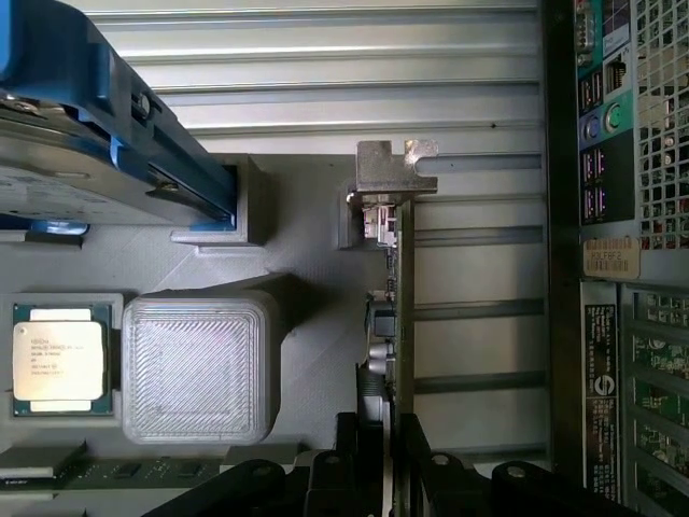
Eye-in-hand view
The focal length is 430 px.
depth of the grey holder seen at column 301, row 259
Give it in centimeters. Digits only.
21.7
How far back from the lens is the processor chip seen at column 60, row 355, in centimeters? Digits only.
19.7
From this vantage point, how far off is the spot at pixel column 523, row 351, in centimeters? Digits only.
22.7
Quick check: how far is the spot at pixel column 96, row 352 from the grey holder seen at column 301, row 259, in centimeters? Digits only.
10.7
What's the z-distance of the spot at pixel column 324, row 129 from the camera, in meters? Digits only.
0.225
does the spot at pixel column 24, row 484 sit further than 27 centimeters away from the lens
no
